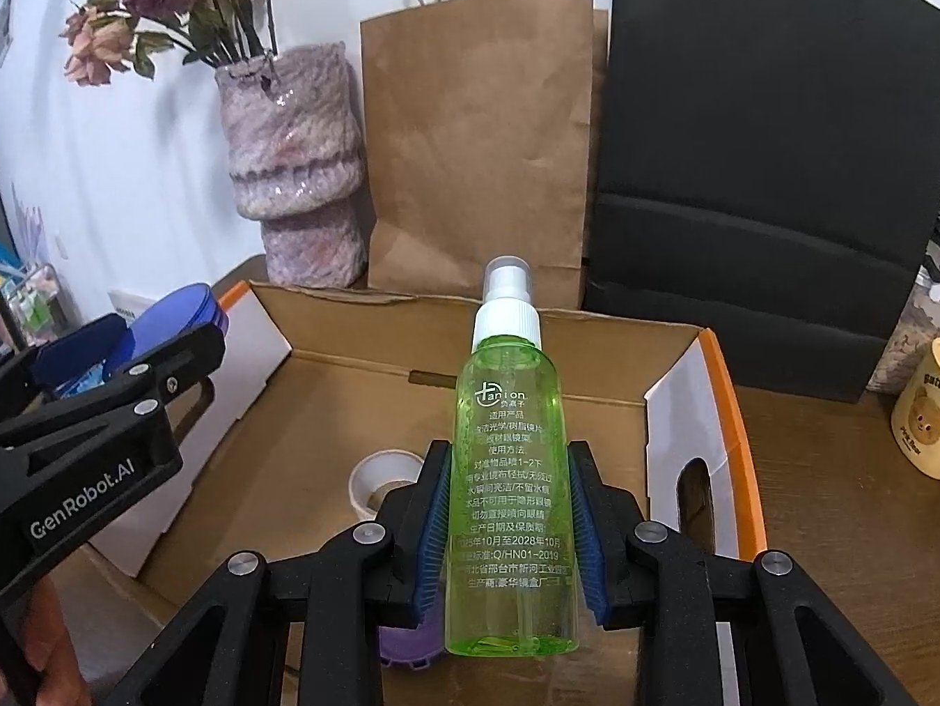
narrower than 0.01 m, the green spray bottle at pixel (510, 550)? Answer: No
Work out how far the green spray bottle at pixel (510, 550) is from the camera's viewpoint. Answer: 8.4 cm
